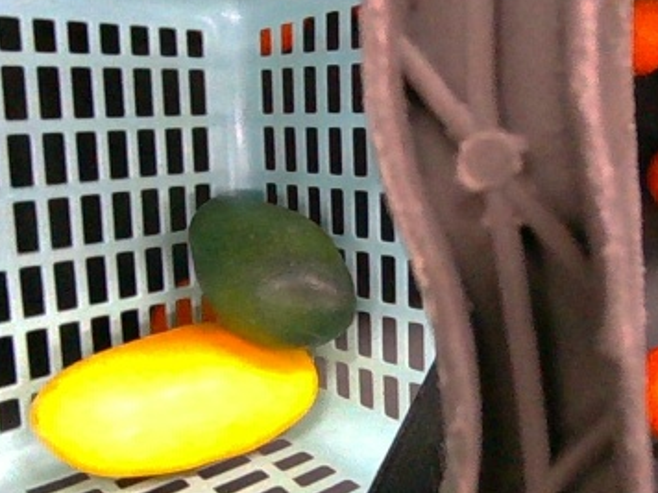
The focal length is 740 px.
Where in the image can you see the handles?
[499, 209]

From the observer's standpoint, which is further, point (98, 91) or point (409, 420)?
point (98, 91)

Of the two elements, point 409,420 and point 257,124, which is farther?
point 257,124

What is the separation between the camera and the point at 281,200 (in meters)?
0.34

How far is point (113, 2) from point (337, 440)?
0.671ft

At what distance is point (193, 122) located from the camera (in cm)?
33.6

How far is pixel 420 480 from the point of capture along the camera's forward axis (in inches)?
2.94

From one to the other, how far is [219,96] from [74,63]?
63 millimetres

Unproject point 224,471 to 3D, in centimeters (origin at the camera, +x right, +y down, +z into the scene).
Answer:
(-4.1, 8.9, 30.2)

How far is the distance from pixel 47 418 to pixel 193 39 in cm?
16.9

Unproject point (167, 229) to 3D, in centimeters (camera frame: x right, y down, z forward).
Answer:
(-7.1, -0.8, 33.5)

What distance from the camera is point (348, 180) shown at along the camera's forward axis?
30.2 cm

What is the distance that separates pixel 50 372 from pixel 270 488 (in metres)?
0.10

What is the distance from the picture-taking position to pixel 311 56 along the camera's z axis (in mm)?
304

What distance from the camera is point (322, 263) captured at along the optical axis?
299 millimetres

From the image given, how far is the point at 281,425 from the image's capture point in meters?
0.31

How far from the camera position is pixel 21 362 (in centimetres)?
31.3
